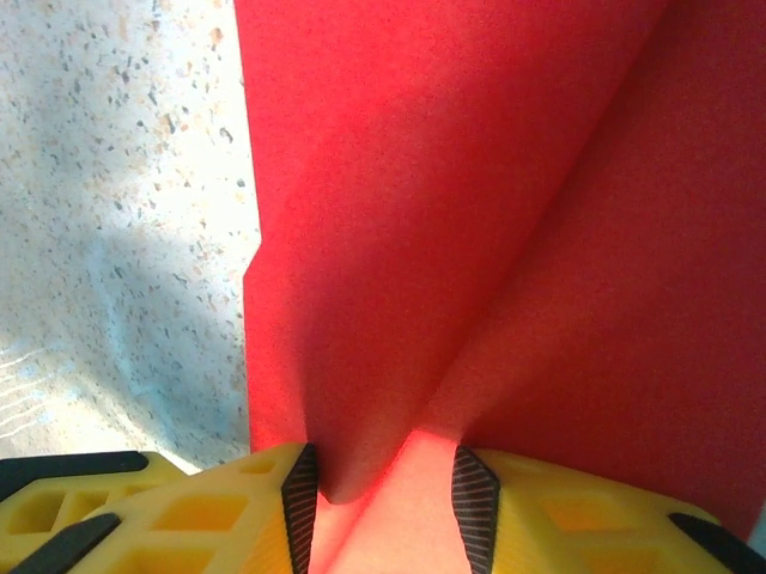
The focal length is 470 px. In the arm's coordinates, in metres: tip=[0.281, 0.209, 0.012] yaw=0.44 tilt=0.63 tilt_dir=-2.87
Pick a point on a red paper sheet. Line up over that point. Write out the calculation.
Red paper sheet: at (511, 197)
Where the gripper would land: (392, 464)
Error right in the picture ≈ 0.020 m
Error up in the picture ≈ 0.055 m
Picture right, in the arm's axes = (cos(yaw), sin(yaw)) = (cos(0.44), sin(0.44)) = (0.905, 0.426)
Picture up, in the arm's axes = (-sin(yaw), cos(yaw)) = (-0.426, 0.905)
Move = error right · picture right + error up · picture up = 0.020 · (0.905, 0.426) + 0.055 · (-0.426, 0.905) = (-0.005, 0.058) m
Goal = tip + move = (0.281, 0.209) + (-0.005, 0.058) = (0.276, 0.267) m
Length of the move = √((-0.005)² + 0.058²) = 0.058 m
Already lined up (within 0.02 m)? 0.058 ≥ 0.02, so no
